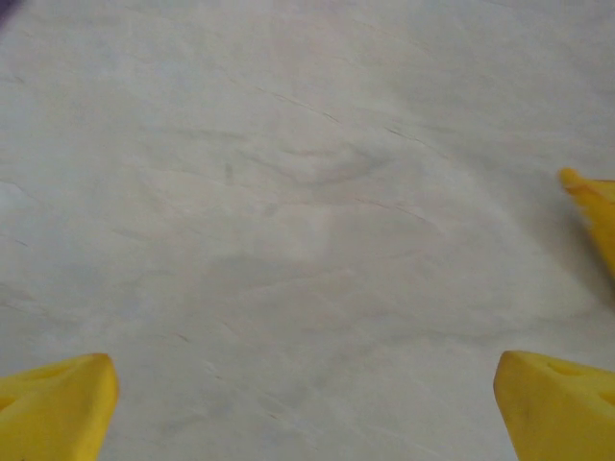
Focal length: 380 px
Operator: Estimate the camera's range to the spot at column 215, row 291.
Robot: Around 20.7cm.
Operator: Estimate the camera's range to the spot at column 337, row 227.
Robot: Around 22.7cm.
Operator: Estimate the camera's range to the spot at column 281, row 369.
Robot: Around 18.7cm.
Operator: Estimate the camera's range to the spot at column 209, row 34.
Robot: Around 32.0cm.
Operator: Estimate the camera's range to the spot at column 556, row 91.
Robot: Around 28.5cm.
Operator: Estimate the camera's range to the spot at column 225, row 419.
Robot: Around 17.6cm.
